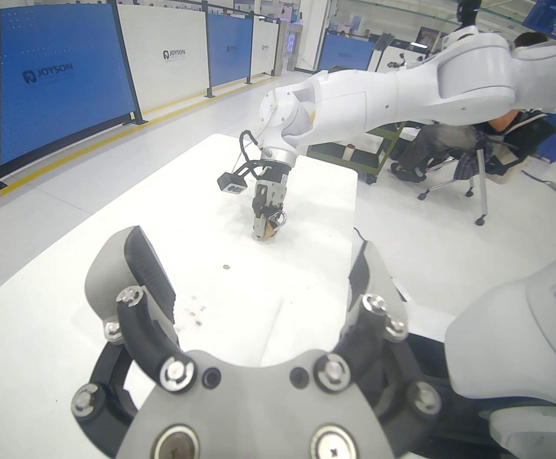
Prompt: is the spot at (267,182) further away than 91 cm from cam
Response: No.

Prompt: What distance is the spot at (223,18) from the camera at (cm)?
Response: Approx. 288.4 cm.

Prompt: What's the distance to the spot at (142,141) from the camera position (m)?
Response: Approx. 2.084 m.

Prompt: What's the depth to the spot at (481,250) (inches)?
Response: Approx. 58.3 in.

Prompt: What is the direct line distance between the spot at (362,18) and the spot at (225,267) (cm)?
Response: Approx. 612.9 cm.

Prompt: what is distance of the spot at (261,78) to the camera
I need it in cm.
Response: Approx. 457.7 cm.

